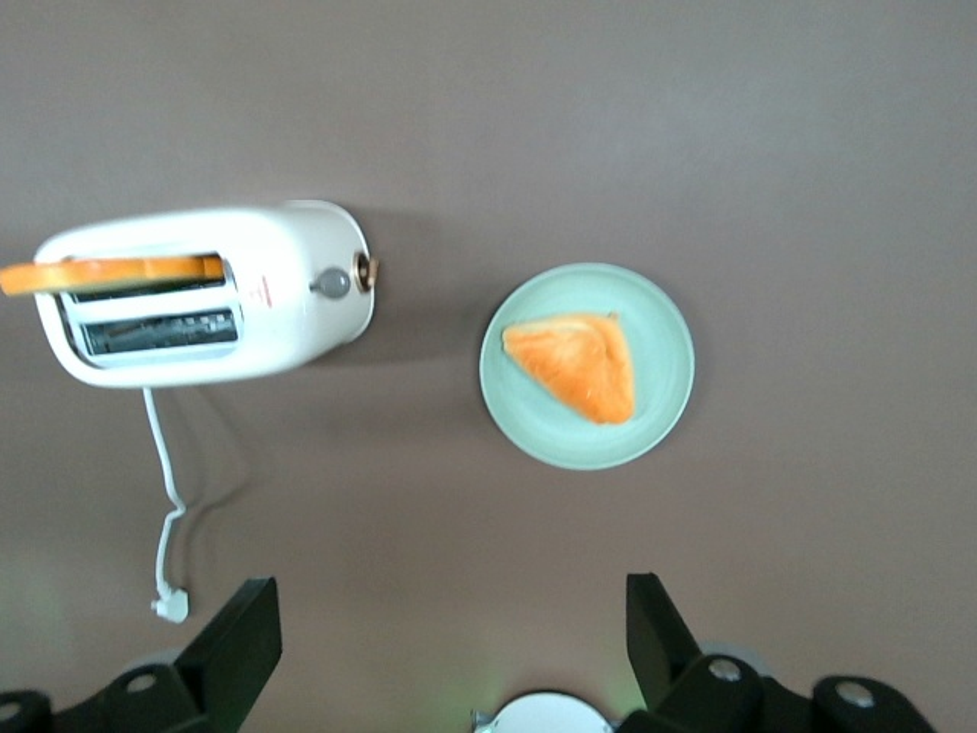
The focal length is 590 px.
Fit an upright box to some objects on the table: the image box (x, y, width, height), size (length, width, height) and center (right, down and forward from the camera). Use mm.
- light green plate: [479, 263, 216, 207], [198, 198, 15], [94, 2, 568] mm

